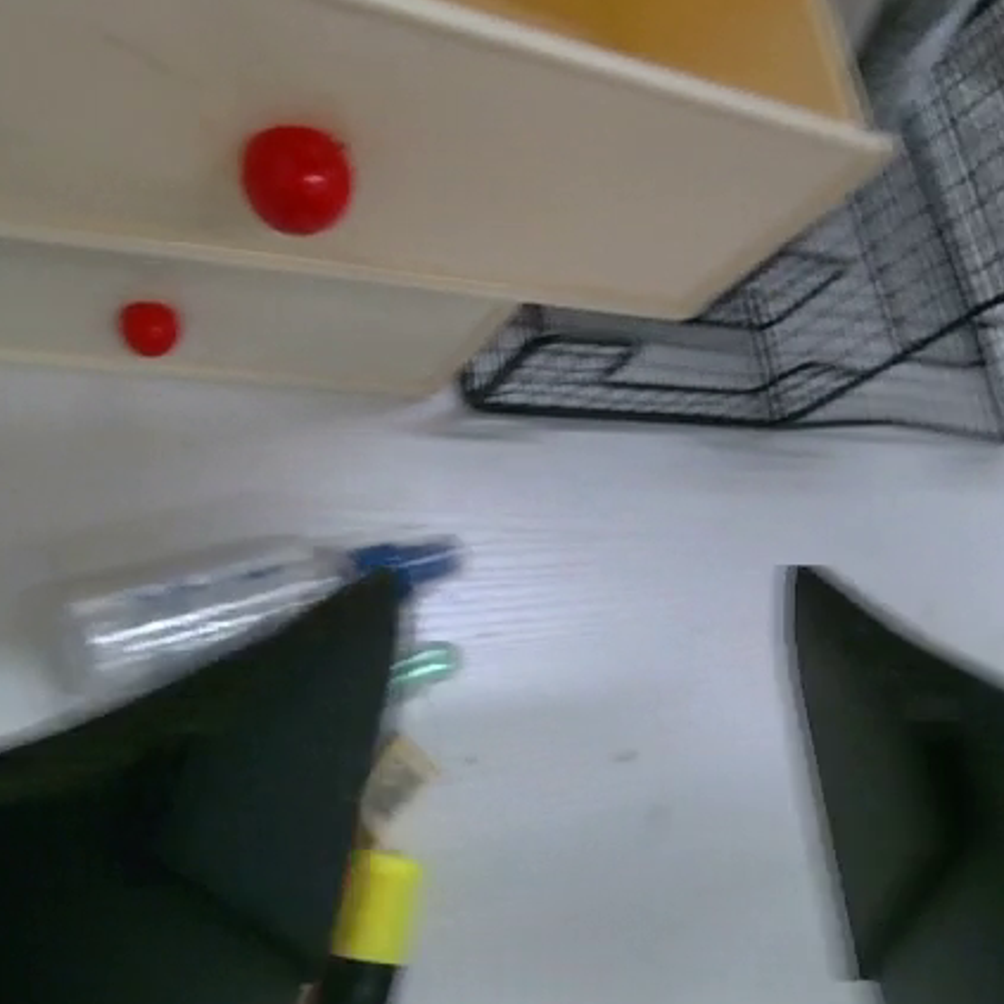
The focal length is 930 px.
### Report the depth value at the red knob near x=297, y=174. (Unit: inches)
6.1 inches.

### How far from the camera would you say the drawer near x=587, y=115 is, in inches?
6.5 inches.

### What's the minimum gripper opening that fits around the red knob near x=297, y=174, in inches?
0.7 inches.

